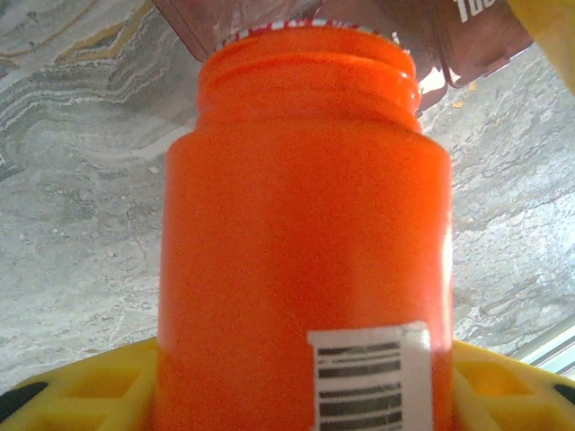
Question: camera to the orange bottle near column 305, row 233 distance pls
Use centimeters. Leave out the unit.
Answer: 5.7

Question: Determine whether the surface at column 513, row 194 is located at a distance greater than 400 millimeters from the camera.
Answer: No

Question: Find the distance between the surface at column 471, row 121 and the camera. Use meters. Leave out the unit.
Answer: 0.133

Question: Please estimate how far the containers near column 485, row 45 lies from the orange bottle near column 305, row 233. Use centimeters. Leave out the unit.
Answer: 7.7

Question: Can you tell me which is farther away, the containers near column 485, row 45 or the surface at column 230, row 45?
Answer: containers near column 485, row 45

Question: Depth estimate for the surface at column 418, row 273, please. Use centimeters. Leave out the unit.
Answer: 6.1

